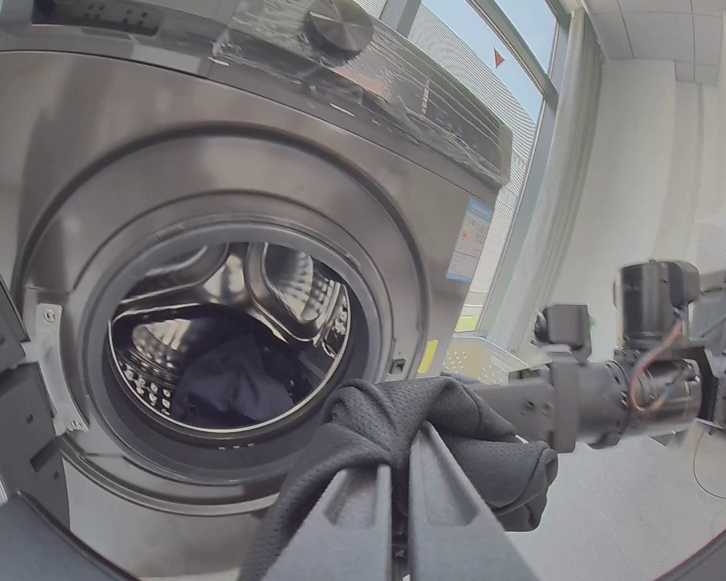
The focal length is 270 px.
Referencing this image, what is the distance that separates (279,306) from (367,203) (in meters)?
0.368

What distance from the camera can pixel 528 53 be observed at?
3.959ft

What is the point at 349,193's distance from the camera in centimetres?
25.1

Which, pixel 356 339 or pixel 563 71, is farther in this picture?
pixel 563 71

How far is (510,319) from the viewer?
1.718 m

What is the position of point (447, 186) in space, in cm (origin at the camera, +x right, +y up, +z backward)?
(9.6, 12.1, -29.5)

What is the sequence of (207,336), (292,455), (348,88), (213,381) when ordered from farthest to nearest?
(207,336) → (213,381) → (292,455) → (348,88)

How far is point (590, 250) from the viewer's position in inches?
68.01

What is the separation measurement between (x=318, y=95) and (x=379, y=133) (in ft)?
0.215

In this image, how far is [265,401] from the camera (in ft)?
1.323

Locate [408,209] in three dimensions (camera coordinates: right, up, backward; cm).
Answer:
(4.8, 8.6, -28.2)

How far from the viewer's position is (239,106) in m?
0.170

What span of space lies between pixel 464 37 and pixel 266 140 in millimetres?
1507

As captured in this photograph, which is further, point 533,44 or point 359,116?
point 533,44

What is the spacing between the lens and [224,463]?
0.985 ft

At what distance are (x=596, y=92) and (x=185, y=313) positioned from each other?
3.093 meters

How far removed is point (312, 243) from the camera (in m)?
0.245
